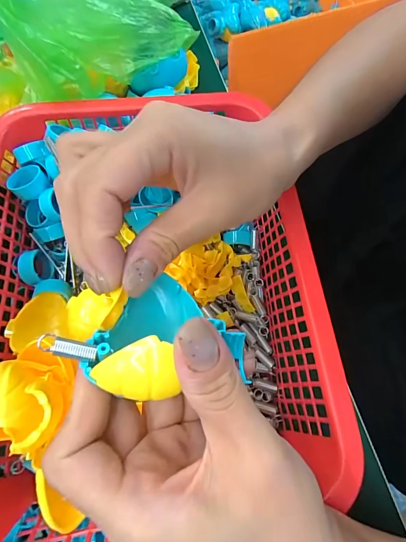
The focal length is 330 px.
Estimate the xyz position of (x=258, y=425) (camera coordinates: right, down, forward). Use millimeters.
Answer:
(20, 54, 122)

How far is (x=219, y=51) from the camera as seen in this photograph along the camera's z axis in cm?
56.0

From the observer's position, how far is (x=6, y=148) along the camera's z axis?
248mm

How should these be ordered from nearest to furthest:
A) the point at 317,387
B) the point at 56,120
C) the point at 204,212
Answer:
the point at 204,212 < the point at 317,387 < the point at 56,120

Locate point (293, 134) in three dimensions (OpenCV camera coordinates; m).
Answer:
(0.048, -0.072, 0.164)

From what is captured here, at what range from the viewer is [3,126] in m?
0.244

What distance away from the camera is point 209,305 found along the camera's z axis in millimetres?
257

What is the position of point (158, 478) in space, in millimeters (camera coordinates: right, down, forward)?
(-15, 73, 128)

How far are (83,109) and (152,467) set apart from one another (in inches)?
9.52

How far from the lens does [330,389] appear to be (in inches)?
7.74

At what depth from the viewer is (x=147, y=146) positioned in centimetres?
13.0

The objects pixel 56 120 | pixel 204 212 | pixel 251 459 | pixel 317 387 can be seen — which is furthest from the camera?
pixel 56 120

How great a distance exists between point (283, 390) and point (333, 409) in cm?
4.3

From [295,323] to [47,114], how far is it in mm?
241

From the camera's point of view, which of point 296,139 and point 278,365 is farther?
point 278,365

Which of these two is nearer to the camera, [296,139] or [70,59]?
[296,139]

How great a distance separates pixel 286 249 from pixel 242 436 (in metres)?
0.135

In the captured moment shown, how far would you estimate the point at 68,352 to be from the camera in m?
0.135

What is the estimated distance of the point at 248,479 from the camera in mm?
118

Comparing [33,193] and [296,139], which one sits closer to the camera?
[296,139]

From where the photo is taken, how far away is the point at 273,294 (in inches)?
9.49

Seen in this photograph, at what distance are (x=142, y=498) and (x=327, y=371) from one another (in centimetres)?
12.4
